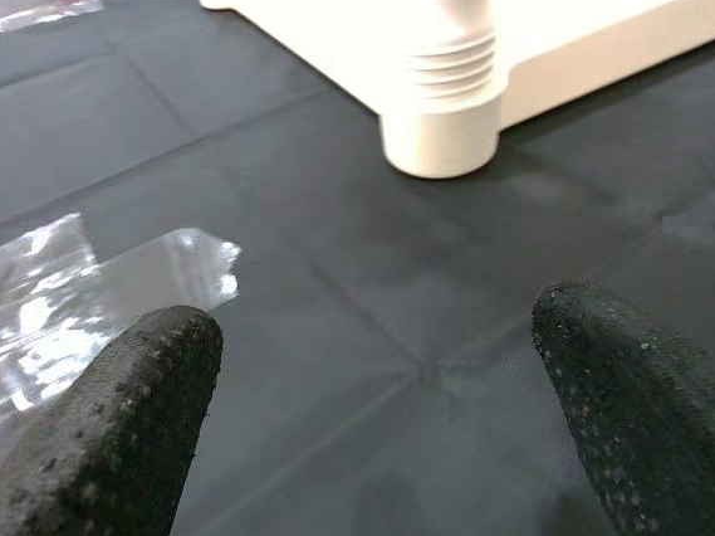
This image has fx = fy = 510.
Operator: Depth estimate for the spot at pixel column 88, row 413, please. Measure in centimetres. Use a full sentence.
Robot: Along the camera's viewing axis, the spot at pixel column 88, row 413 is 6.2 cm out.
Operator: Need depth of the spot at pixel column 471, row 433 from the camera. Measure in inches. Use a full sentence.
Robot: In this image, the depth of the spot at pixel column 471, row 433 is roughly 6.0 in.
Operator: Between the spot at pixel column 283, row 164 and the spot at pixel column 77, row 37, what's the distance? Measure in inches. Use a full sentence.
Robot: The spot at pixel column 283, row 164 and the spot at pixel column 77, row 37 sit about 11.8 in from each other.
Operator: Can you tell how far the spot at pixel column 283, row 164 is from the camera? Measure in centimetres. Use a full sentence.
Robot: The spot at pixel column 283, row 164 appears at a camera distance of 26.3 cm.
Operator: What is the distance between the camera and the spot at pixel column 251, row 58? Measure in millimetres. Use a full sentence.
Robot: Measured from the camera, the spot at pixel column 251, row 58 is 365 mm away.
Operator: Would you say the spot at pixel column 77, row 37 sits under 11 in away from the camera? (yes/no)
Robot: no
